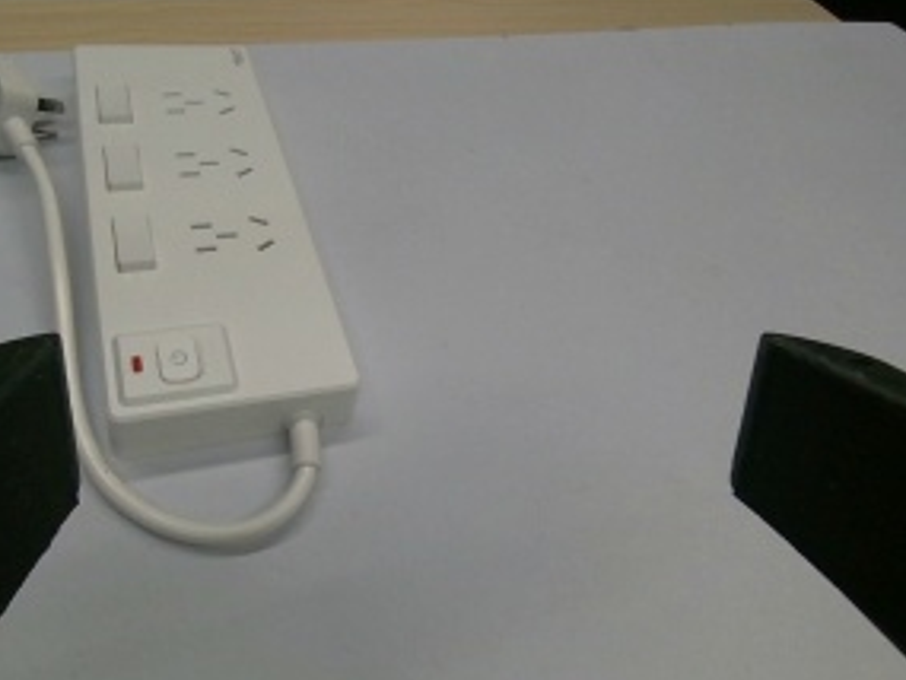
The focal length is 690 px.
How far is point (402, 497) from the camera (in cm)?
24.1
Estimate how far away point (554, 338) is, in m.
0.297
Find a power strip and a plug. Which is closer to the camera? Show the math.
Power strip: pixel (220, 354), depth: about 23.5 cm
Plug: pixel (1, 96), depth: about 28.5 cm
Compare the depths: 23.5 < 28.5
Answer: power strip
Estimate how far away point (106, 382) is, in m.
0.223
